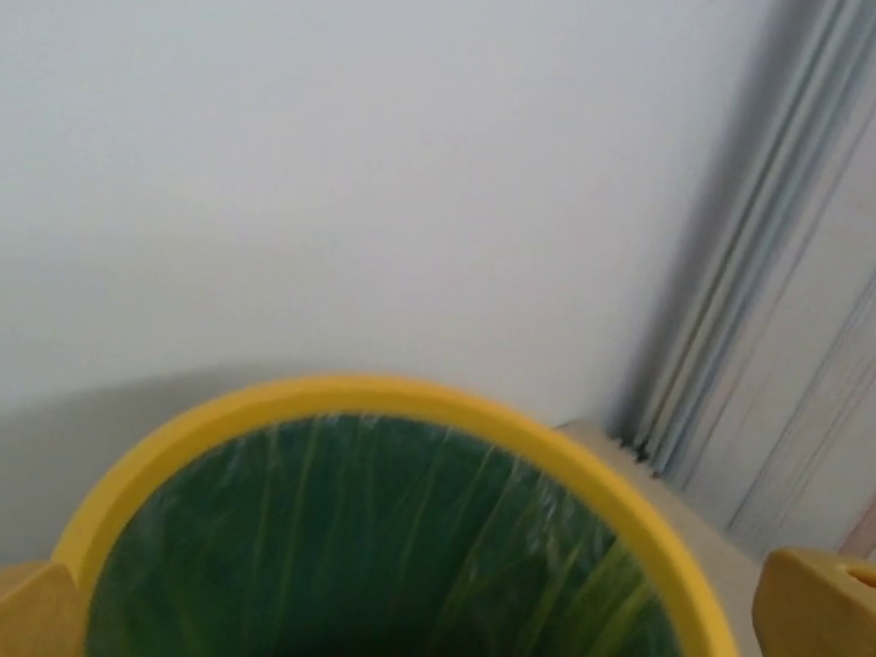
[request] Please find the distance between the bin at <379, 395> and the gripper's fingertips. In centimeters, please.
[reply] 29.1
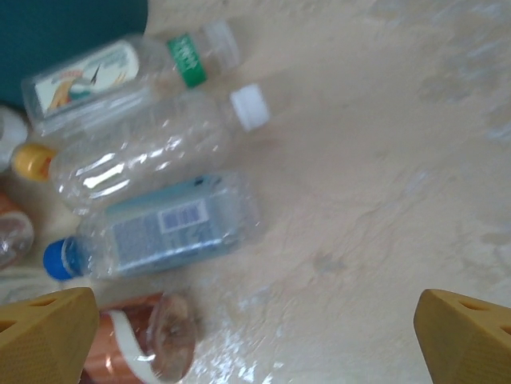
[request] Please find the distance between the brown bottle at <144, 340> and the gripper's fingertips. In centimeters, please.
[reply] 12.7
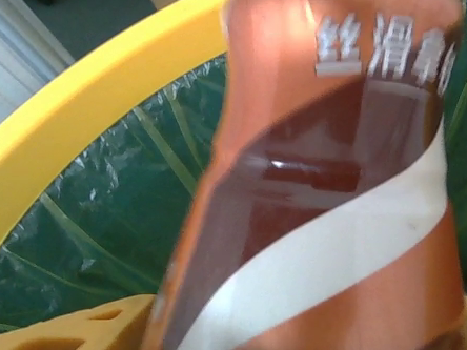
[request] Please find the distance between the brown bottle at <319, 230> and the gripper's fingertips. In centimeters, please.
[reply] 3.8
